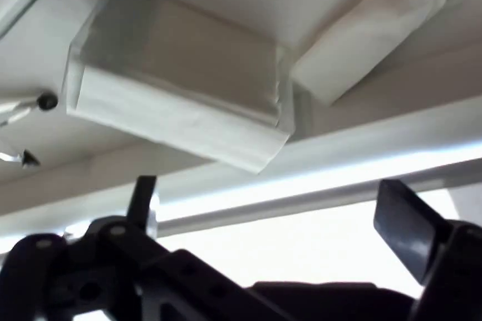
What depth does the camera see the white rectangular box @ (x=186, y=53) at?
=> I'd estimate 482 mm.
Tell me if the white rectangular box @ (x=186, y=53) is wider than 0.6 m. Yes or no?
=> no
